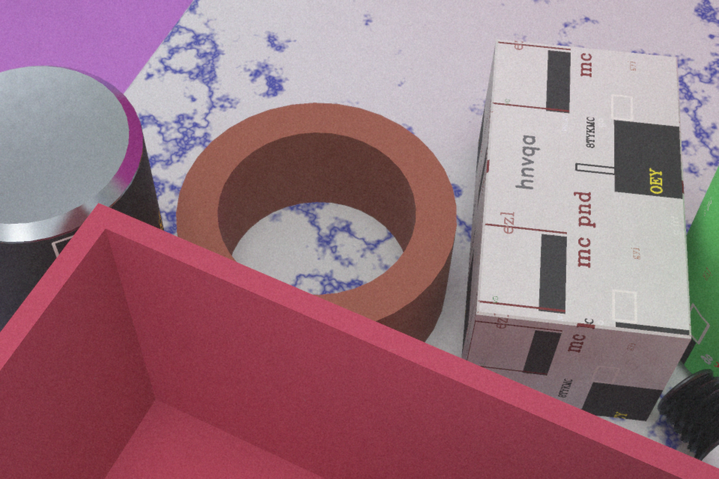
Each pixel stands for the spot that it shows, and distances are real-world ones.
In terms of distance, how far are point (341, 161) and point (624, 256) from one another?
128 millimetres

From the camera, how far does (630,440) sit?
306 millimetres

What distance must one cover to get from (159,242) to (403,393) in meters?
0.085

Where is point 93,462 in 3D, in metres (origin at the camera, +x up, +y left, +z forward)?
(-0.079, 0.095, 0.403)

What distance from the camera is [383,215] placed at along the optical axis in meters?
0.484

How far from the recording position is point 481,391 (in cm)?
31.3

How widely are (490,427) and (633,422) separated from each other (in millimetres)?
132

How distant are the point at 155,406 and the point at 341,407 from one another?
0.103 m

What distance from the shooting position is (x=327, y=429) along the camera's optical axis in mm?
384

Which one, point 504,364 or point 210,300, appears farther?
point 504,364

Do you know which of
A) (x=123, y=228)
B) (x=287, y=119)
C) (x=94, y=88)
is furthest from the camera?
(x=287, y=119)

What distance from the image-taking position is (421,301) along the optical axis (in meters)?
0.421

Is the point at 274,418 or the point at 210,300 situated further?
the point at 274,418

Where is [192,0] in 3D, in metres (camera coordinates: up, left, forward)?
(0.360, 0.252, 1.703)

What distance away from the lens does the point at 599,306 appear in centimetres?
39.0

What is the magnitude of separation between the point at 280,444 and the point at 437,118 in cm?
18.2

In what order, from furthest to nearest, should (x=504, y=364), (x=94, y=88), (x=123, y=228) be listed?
(x=504, y=364) → (x=94, y=88) → (x=123, y=228)

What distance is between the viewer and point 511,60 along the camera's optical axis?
45.2 cm

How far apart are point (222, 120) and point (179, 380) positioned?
0.152 metres

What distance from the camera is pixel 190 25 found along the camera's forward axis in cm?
55.3

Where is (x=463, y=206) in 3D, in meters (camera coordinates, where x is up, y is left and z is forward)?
(0.014, -0.046, 0.495)

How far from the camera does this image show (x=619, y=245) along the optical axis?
40.4 centimetres
